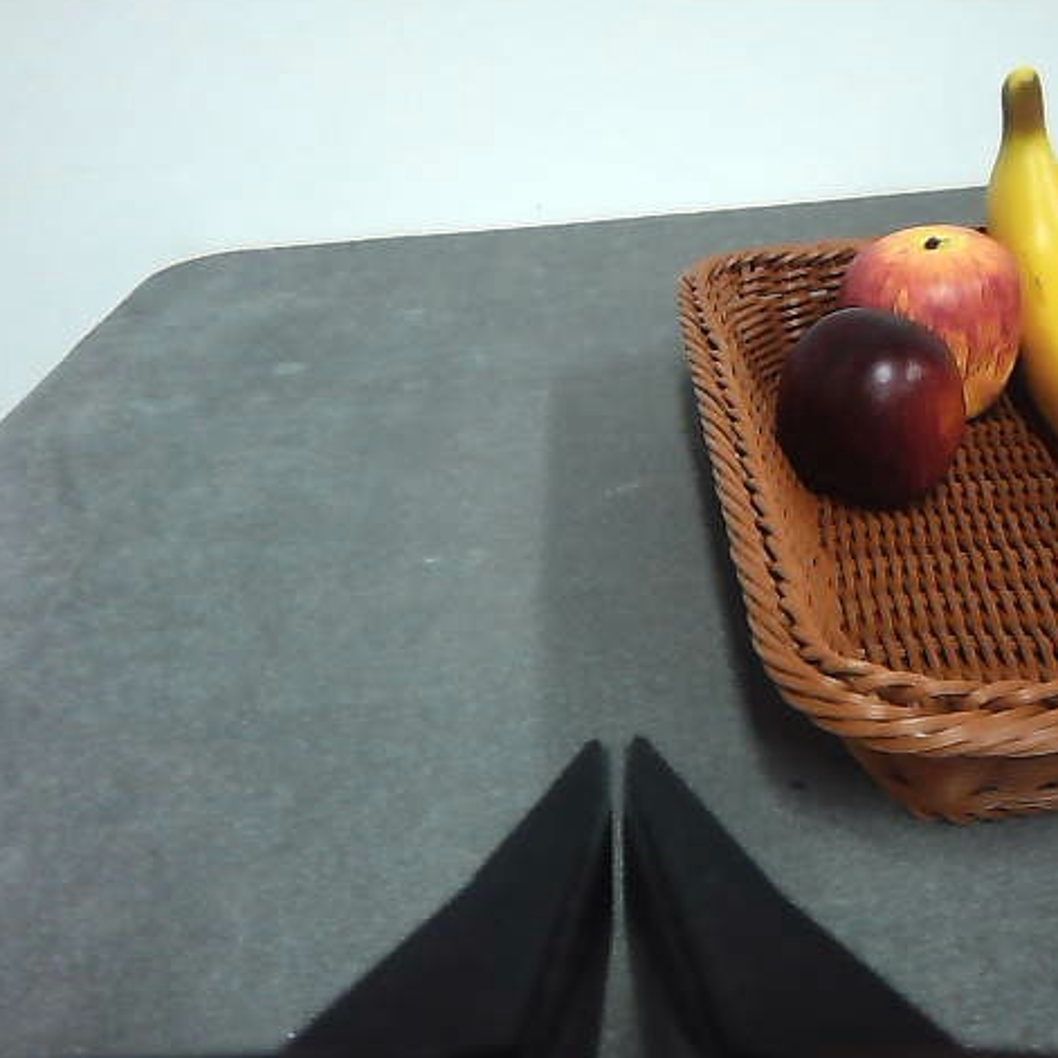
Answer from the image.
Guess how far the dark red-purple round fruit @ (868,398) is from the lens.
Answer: 0.328 m, roughly.
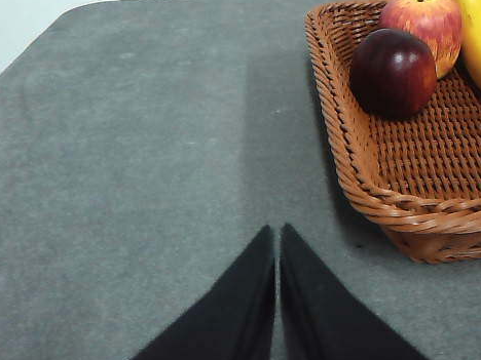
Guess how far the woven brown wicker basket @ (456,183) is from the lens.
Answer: 0.295 m, roughly.
